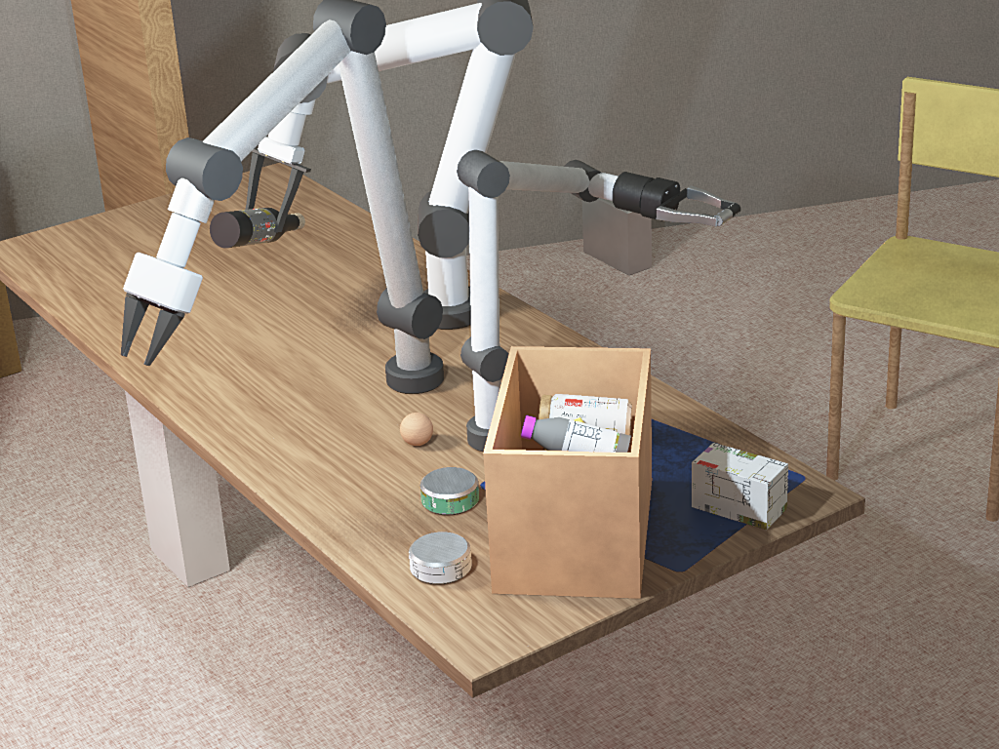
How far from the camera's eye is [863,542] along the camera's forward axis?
13.121ft

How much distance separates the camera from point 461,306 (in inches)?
124.31

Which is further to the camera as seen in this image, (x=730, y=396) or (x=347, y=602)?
(x=730, y=396)

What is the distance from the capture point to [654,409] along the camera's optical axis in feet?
9.443

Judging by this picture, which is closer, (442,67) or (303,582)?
(303,582)

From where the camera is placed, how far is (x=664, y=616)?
12.443 feet

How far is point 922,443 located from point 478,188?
6.918 feet

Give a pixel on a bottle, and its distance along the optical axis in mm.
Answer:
[251,226], 3029 mm

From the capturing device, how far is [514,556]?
7.939 ft

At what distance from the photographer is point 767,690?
3561 millimetres

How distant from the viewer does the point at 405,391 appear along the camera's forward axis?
2.955 metres

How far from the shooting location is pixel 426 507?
264.0cm

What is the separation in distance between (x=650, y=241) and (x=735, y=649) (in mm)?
1836

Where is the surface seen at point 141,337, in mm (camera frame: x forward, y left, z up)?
(3189, 627, 64)

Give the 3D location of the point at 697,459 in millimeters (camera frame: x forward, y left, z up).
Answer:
(2586, -281, -121)

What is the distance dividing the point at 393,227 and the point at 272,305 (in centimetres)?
53.2

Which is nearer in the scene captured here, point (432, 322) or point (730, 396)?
point (432, 322)

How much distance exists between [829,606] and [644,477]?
1452 millimetres
